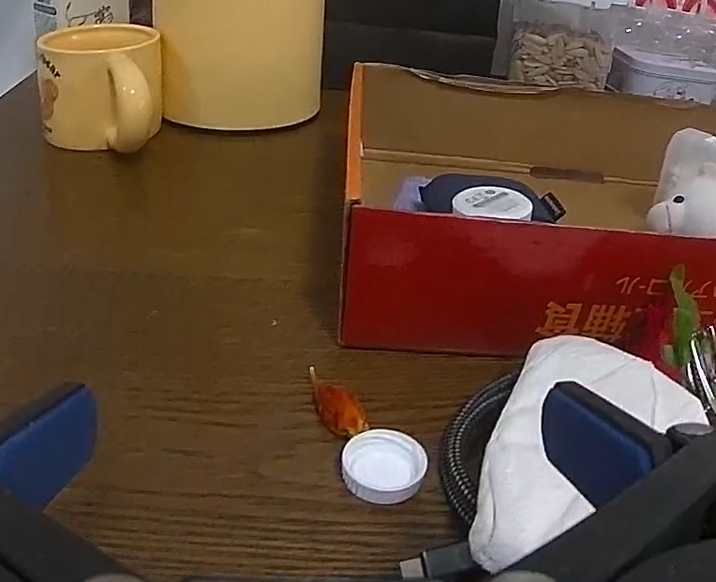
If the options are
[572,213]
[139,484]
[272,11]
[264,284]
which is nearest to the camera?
[139,484]

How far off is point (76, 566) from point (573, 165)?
483mm

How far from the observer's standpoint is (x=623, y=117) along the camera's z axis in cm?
47.3

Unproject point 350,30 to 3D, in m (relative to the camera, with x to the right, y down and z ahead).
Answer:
(-0.006, -0.242, 0.622)

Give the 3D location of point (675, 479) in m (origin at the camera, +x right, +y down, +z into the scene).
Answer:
(0.042, 0.026, 0.085)

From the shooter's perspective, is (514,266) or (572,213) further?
(572,213)

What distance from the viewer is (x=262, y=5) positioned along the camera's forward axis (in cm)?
47.6

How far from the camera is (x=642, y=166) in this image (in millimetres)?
492

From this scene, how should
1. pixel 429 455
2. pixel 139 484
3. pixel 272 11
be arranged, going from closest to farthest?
pixel 139 484 → pixel 429 455 → pixel 272 11

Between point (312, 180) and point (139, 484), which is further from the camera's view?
point (312, 180)

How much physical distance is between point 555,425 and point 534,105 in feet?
1.248

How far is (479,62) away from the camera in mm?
634

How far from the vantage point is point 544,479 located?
8.35 inches

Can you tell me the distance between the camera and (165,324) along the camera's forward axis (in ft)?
1.027

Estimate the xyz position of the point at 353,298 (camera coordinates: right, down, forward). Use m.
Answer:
(-0.002, 0.003, 0.293)

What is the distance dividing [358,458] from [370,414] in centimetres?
3.4

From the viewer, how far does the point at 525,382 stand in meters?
0.254

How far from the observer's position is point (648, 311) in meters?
0.276

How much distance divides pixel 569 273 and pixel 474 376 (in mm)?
60

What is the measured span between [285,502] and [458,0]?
0.516 metres

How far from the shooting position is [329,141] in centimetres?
52.2

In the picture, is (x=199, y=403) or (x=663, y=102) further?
(x=663, y=102)

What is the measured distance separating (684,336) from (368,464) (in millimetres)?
135
